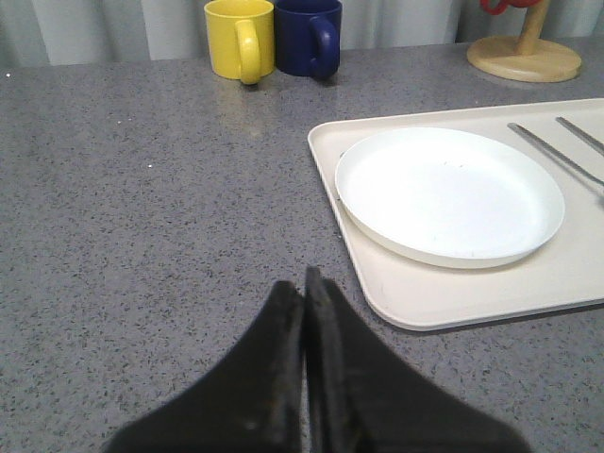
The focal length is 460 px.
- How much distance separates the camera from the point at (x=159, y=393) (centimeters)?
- Roughly 26.5 centimeters
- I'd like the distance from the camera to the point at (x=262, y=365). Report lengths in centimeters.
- Roughly 7.8 centimeters
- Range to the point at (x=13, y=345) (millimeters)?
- Roughly 288 millimeters
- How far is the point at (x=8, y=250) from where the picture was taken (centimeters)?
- Roughly 35.5 centimeters
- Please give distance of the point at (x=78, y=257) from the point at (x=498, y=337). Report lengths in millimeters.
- Roughly 300 millimeters
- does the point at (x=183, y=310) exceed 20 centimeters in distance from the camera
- Yes
